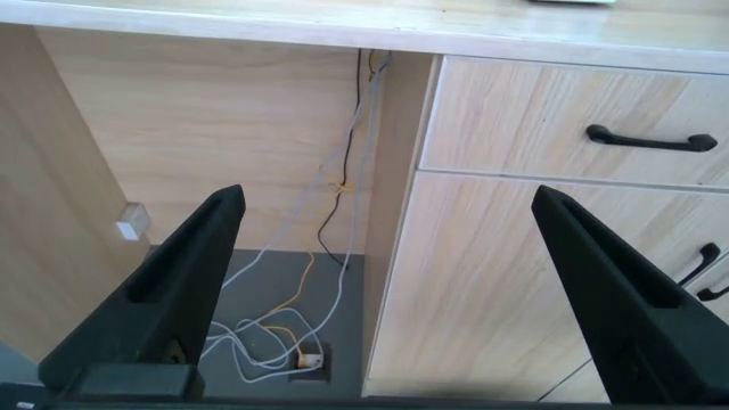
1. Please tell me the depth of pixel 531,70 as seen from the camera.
12.9 inches.
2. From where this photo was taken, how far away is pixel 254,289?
49.8 inches.
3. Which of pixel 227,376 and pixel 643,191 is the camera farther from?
Pixel 227,376.
